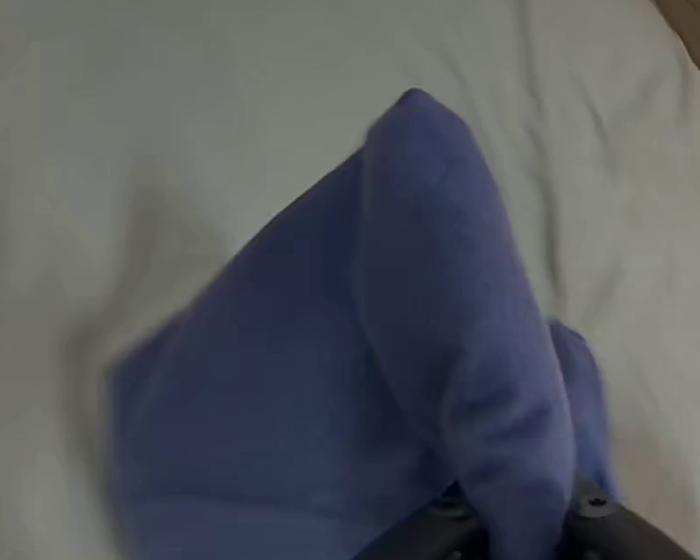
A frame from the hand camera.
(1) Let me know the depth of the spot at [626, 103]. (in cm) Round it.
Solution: approx. 45 centimetres
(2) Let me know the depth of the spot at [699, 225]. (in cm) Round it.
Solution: approx. 40 centimetres
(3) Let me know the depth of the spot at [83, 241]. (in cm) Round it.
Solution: approx. 24 centimetres
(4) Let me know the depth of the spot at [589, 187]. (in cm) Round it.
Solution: approx. 37 centimetres
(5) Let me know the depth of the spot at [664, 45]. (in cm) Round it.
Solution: approx. 57 centimetres
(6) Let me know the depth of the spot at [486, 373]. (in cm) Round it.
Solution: approx. 10 centimetres
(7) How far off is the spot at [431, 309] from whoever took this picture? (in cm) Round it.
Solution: approx. 11 centimetres
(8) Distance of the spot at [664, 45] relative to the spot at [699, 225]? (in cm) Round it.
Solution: approx. 35 centimetres
